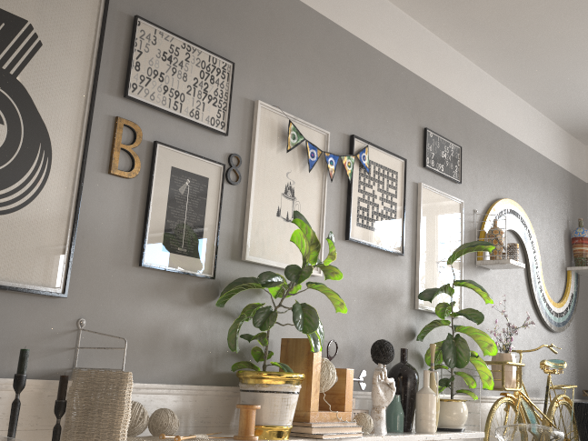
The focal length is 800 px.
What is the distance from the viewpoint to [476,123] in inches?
231

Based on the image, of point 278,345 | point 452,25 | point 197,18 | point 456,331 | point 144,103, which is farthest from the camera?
point 452,25

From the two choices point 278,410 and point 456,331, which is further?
point 456,331

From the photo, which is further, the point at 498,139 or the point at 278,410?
the point at 498,139

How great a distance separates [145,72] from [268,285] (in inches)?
40.8

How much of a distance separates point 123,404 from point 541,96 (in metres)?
4.77

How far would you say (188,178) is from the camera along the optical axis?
3554mm

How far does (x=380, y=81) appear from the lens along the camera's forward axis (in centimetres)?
487

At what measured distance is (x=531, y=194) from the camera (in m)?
6.54

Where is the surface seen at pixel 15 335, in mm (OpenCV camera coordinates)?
(-957, 394, 2911)

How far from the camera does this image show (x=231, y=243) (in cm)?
376

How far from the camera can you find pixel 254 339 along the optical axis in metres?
3.51

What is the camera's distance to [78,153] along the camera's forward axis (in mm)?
3123

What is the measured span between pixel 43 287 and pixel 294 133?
1.57 metres

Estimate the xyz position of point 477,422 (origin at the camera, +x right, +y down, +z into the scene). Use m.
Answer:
(1.24, 1.36, 5.47)

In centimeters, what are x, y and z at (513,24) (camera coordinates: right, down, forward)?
(147, -131, 520)

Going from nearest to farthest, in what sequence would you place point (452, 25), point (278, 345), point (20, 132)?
point (20, 132)
point (278, 345)
point (452, 25)

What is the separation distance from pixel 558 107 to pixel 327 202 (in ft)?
10.7

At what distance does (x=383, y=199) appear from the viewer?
475 cm

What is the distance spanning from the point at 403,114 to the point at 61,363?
2.79m

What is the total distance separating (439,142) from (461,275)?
0.91 metres

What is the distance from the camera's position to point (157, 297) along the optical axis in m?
3.41
